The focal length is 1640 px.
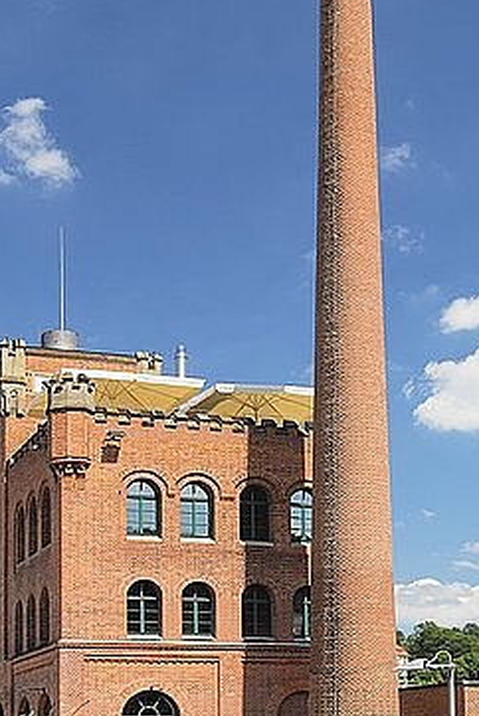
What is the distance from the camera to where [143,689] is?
46.9 meters

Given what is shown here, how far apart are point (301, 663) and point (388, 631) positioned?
5.67 m

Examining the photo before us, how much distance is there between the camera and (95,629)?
46748mm

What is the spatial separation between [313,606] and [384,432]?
5.23 metres

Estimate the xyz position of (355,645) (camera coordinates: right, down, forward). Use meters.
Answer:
(3.14, 7.81, 44.30)

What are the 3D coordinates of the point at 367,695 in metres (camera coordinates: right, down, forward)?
(3.44, 9.08, 43.92)

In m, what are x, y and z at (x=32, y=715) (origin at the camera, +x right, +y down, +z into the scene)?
(-6.09, 10.52, 48.01)

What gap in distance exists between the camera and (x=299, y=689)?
1941 inches

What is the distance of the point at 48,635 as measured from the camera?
48.5 meters

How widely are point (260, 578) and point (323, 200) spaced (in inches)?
457

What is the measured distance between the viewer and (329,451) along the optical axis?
4517 cm

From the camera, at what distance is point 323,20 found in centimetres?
4797

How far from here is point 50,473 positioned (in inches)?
1893

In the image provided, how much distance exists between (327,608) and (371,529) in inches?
97.4

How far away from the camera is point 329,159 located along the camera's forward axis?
46881 mm

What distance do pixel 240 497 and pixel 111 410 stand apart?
4723mm

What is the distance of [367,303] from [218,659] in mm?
11449

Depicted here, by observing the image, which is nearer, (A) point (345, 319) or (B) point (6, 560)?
(A) point (345, 319)

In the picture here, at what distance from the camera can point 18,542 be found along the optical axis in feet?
175
